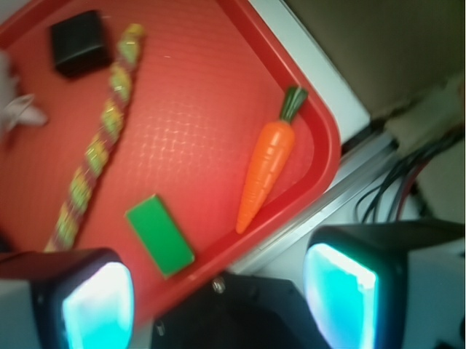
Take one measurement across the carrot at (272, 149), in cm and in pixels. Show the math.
Actual size ≈ 13.0 cm
Endpoints: (241, 232), (297, 86)
Apparent size = sqrt((297 - 241)^2 + (232 - 86)^2) = 156 px
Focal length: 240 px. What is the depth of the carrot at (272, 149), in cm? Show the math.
Distance from the camera = focal length * actual size / apparent size = 240 * 13.0 / 156 = 20.0 cm
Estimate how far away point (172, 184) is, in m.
0.207
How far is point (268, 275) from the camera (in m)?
0.211
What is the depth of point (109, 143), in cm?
19.3
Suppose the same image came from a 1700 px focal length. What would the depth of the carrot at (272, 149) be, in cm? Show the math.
Distance from the camera = focal length * actual size / apparent size = 1700 * 13.0 / 156 = 141.7 cm
